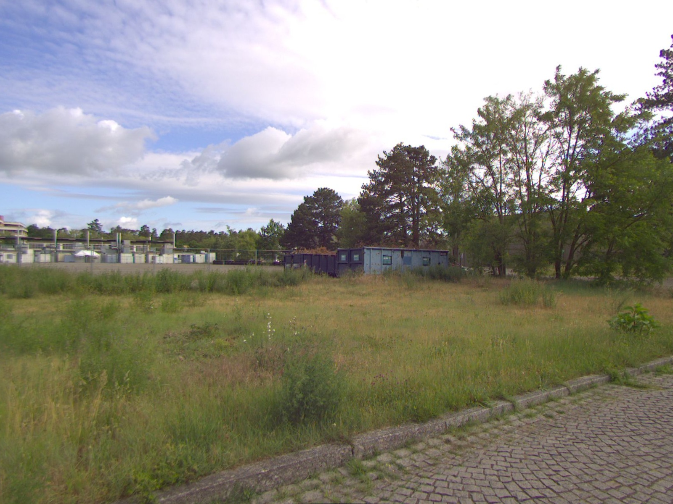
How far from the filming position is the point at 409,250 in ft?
76.6

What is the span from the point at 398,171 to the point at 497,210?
3859 centimetres

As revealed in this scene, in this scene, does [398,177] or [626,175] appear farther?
[398,177]

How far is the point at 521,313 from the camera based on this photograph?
33.5ft

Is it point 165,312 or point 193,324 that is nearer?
point 193,324

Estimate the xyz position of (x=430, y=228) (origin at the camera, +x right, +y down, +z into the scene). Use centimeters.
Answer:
(1325, -314, 5783)

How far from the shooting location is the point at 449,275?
21032mm

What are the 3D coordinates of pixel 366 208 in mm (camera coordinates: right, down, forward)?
(4989, -6797, 68014)

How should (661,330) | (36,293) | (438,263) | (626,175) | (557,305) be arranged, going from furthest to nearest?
(438,263), (626,175), (36,293), (557,305), (661,330)

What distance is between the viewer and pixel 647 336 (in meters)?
6.95

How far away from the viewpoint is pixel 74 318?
7.14 metres

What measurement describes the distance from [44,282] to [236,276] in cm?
604

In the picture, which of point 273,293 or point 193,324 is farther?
point 273,293

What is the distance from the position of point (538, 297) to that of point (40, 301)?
1437 centimetres

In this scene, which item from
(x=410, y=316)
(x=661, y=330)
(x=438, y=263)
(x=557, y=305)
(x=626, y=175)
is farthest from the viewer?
(x=438, y=263)

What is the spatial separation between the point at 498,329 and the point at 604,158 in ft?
51.6

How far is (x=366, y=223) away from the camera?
198 ft

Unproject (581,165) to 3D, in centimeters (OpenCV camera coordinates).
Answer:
(1024, -347, 1722)

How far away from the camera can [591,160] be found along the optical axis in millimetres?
16673

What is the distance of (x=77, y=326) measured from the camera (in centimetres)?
693

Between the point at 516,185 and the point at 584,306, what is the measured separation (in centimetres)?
1134

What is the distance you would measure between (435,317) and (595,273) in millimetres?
12233

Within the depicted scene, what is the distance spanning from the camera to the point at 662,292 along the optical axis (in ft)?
51.7
